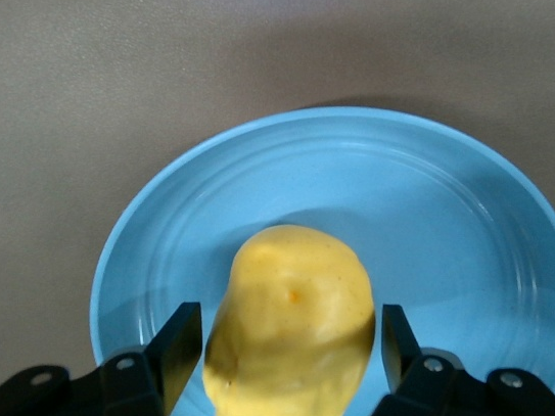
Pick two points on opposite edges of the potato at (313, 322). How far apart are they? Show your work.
True size ≈ 5.7 cm
Opposite edges: (215, 322), (374, 322)
Size in the image = 374 - 215 = 159 px
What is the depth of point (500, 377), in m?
0.103
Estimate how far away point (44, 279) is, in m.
0.179
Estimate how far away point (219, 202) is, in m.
0.159
